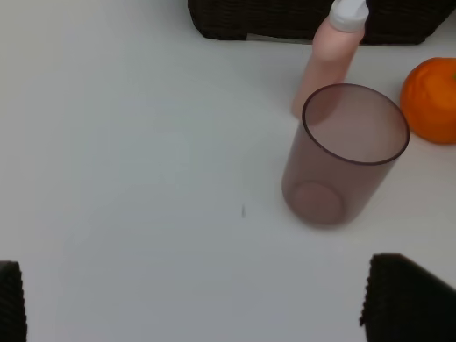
Relative to my fingertips, how far to the side is the cup seen at [352, 137]?
A: left by 12.0 centimeters
B: right by 12.0 centimeters
=> B
In which direction and by how much should the end effector translate sideways to align with the orange seen at [427, 101]?
A: right by 19.9 centimeters
B: left by 19.9 centimeters
=> A
What's the approach-axis offset to the pink bottle seen at [338, 38] from the fingertips?
A: 54.0 centimeters
B: 16.6 centimeters
C: 97.3 centimeters
D: 30.0 centimeters
=> D
Gripper pointing at the pink bottle seen at [338, 38] with under 5 centimeters of offset from its axis?
A: No
B: Yes
=> A
